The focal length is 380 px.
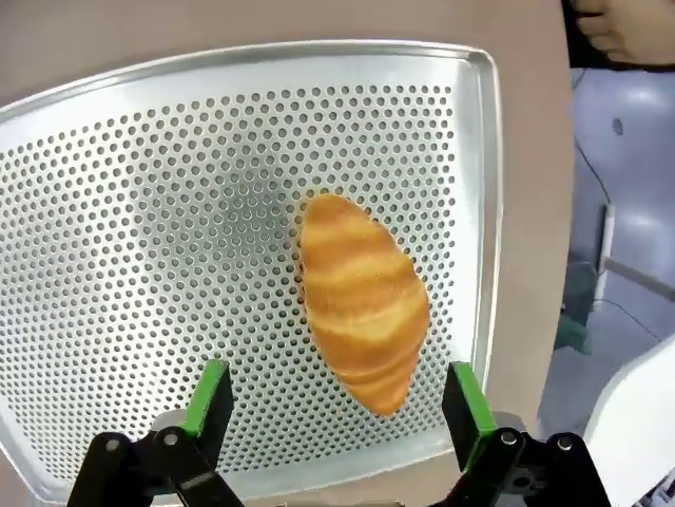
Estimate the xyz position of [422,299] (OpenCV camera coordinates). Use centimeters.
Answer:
(4.5, 2.1, 20.2)

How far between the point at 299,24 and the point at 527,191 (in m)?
0.19

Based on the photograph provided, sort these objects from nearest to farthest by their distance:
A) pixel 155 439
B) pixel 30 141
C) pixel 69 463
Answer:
pixel 155 439, pixel 30 141, pixel 69 463

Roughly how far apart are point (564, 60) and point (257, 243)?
0.26 meters

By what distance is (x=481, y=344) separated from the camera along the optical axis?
0.874 ft

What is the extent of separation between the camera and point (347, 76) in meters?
0.19

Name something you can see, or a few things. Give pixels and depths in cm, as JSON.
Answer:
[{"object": "croissant", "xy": [361, 301], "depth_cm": 18.6}]

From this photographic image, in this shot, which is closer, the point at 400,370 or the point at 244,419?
the point at 400,370

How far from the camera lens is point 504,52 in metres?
0.21

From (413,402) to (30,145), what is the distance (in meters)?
0.31

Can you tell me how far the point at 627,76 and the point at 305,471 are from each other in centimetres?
194.1

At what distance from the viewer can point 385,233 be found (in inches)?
7.81

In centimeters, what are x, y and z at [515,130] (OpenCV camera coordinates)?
(11.9, -8.8, 22.8)

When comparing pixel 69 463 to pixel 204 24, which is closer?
pixel 204 24

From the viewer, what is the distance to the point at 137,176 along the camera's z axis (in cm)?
18.4

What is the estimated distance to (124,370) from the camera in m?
0.21

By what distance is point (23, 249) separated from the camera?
0.18 meters

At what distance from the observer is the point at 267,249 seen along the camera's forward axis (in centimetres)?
21.3
